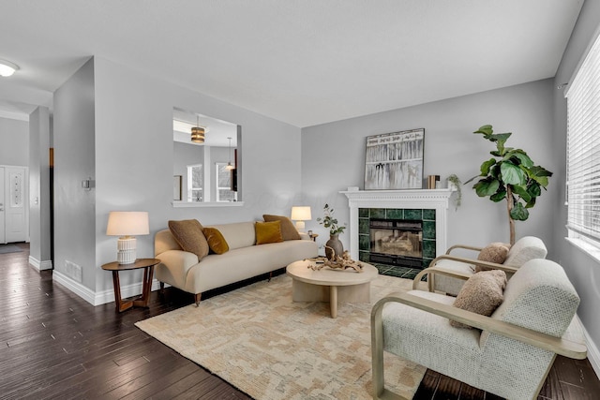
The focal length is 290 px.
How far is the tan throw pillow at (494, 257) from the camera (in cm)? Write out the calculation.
Endpoints: (475, 266), (509, 248)
Real size ≈ 37.1 cm
Apparent size = √((509 - 475)² + (266 - 248)²) = 38 px
Distance = focal length × real size / apparent size = 290 × 37.1 / 38 = 283.1 cm
